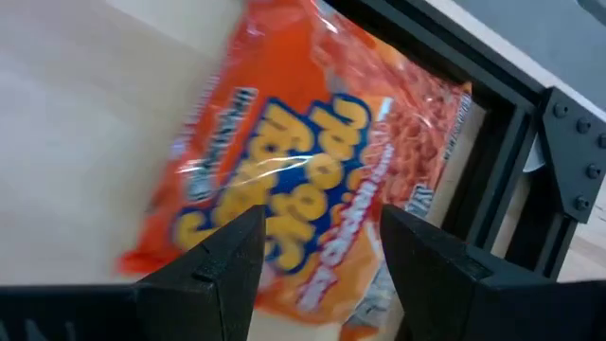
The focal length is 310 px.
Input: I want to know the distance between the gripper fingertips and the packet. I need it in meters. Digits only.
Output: 0.051
